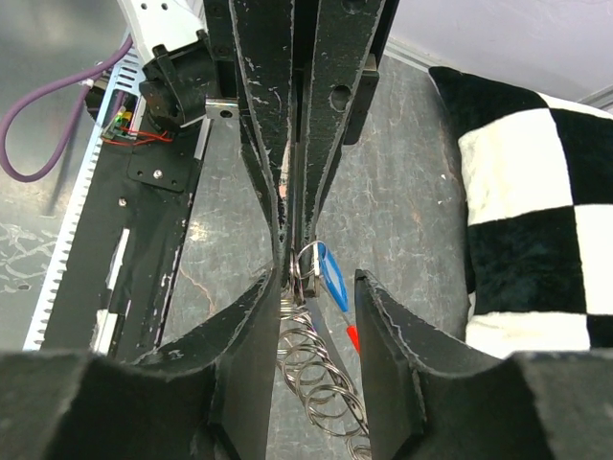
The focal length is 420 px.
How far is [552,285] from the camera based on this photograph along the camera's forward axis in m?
0.54

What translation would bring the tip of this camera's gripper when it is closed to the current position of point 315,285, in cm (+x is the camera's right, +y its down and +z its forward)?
(0.0, 0.5, 2.1)

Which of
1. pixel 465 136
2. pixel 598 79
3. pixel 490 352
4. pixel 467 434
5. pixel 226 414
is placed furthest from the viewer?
pixel 598 79

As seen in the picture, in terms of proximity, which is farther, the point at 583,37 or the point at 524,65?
the point at 524,65

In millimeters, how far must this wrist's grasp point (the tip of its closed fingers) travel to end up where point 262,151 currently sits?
52

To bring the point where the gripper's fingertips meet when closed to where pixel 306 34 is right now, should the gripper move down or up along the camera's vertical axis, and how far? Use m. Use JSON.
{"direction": "up", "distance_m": 0.086}

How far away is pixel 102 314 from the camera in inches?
18.30

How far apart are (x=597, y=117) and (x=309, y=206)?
2.096 ft

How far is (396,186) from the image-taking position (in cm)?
64.7

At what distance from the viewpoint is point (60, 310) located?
1.482ft

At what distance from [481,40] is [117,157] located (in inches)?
25.23

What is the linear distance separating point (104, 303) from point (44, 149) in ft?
0.62

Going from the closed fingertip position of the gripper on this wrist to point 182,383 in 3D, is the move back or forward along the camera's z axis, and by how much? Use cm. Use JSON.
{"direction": "back", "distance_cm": 10.3}

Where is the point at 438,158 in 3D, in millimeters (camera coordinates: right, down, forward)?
(222, -120, 689)

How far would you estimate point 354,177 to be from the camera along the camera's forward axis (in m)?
0.62

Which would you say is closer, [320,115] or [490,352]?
[320,115]

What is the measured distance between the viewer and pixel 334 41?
140mm

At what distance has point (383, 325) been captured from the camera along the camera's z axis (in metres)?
0.09

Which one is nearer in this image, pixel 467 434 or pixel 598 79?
pixel 467 434

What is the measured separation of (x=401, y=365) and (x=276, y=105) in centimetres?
11.1

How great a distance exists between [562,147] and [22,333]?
0.70 meters

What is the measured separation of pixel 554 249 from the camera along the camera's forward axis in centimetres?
54.3

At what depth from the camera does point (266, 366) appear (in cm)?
11.1

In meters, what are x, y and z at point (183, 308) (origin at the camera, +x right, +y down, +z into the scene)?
(-0.147, 0.093, 0.500)

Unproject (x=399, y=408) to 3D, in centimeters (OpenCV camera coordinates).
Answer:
(1.6, 3.0, 6.8)

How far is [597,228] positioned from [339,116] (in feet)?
1.76

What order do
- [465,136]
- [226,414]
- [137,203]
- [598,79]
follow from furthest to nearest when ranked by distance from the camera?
[598,79], [465,136], [137,203], [226,414]
